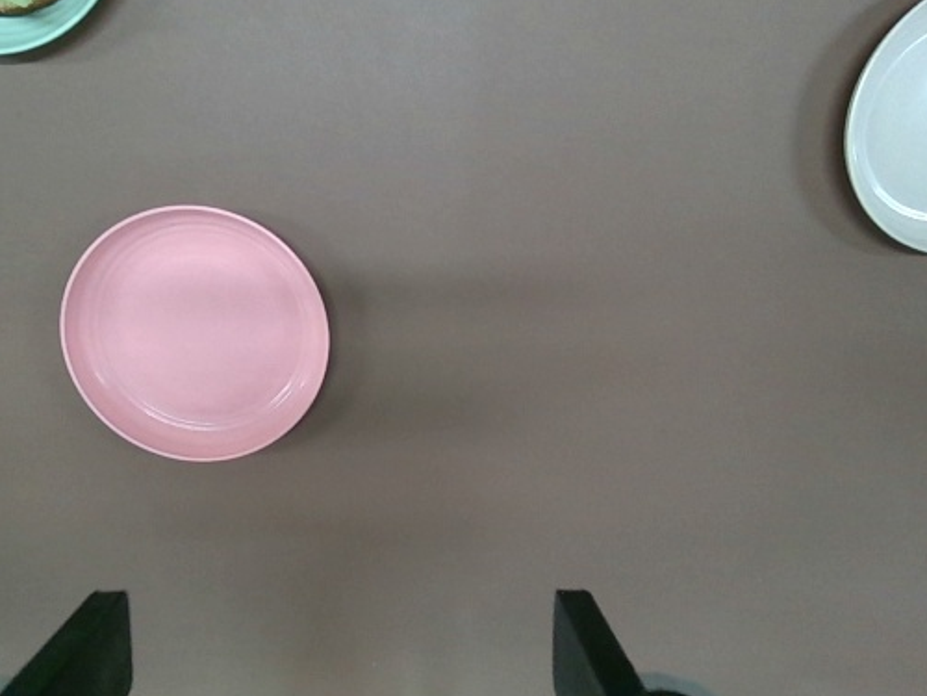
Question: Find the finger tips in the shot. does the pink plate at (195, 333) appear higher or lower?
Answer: Higher.

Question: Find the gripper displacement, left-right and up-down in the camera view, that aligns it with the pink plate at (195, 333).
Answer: 140 mm left, 29 mm up.

